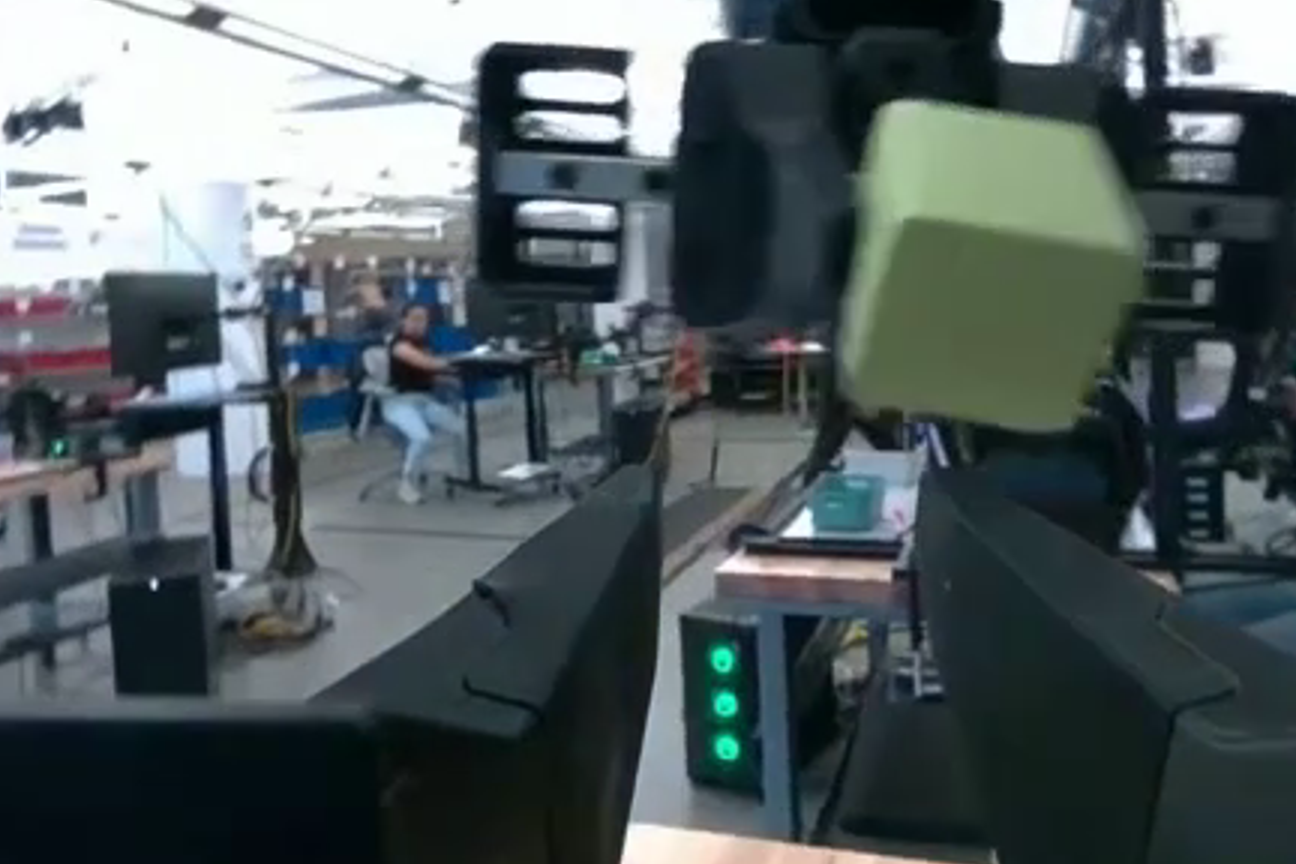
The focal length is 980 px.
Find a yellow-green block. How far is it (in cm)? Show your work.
Pixel: (994, 289)
Edge pixels: (972, 419), (1018, 117)
Size in the image = √((1018 − 972)² + (419 − 117)²) = 305 px
True size ≈ 4.0 cm
Depth = focal length × true size / size in the image = 980 × 4.0 / 305 = 12.9 cm
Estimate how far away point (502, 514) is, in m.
5.829
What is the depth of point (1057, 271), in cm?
11.7
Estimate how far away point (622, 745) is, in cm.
8.0
